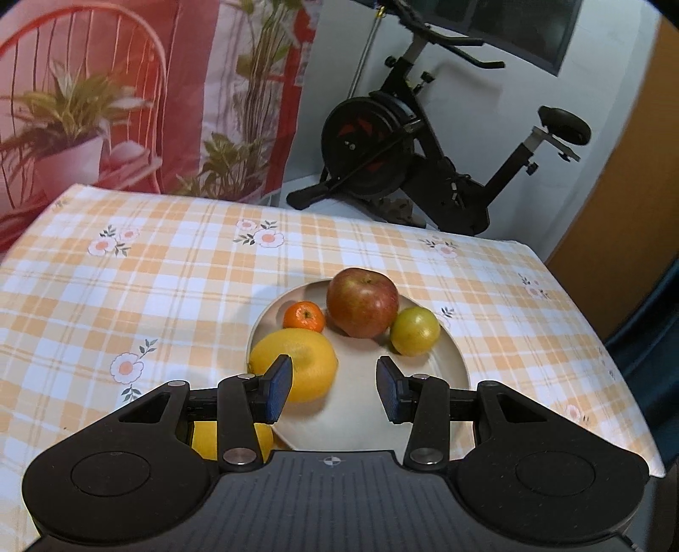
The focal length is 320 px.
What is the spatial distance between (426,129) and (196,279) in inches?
44.25

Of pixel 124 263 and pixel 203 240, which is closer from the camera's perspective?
pixel 124 263

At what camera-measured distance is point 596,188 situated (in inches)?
22.65

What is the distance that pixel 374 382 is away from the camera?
0.880 feet

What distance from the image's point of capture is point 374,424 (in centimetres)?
24.0

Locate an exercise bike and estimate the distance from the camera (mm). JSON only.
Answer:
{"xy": [403, 148], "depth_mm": 1177}

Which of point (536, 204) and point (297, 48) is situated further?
point (536, 204)

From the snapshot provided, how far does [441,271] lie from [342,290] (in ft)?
0.699

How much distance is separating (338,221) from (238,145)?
48.8cm

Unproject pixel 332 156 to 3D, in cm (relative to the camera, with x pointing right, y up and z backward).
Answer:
(0.3, 62.0, -140.9)

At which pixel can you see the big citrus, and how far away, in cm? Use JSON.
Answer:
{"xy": [304, 361], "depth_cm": 21.3}

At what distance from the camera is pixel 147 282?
0.289 metres

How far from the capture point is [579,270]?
0.681 metres

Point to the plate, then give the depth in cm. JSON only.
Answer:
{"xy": [454, 361], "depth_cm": 28.6}

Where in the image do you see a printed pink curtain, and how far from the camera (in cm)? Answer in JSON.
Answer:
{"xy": [148, 85], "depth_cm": 42.7}

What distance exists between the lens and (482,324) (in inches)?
14.33

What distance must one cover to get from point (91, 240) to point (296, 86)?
0.765m

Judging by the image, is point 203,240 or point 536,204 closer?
point 203,240

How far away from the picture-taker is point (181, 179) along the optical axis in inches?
26.10

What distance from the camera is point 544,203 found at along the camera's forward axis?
1130mm

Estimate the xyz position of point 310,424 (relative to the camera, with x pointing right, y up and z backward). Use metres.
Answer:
(-0.017, -0.104, -0.226)
